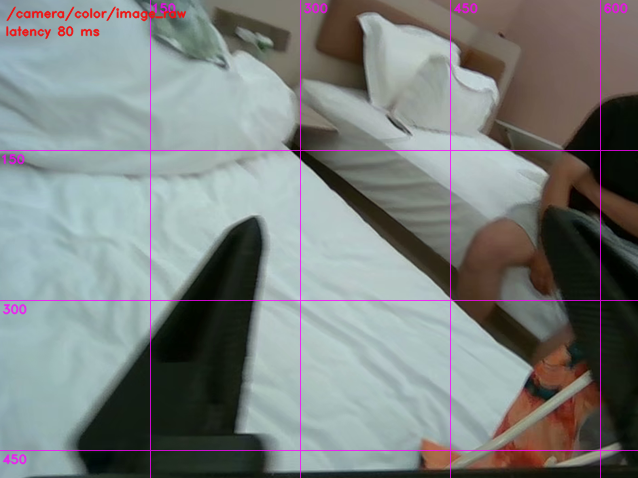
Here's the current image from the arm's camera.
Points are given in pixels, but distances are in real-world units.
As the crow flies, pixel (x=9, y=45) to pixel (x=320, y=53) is 4.8 feet.
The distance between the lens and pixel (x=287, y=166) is 3.5 feet.
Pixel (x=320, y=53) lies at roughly 6.5 feet from the camera.
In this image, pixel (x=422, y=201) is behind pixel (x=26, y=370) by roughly 3.5 feet.
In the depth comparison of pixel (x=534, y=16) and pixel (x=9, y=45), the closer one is pixel (x=9, y=45).
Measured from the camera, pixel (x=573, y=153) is 4.3 feet away.
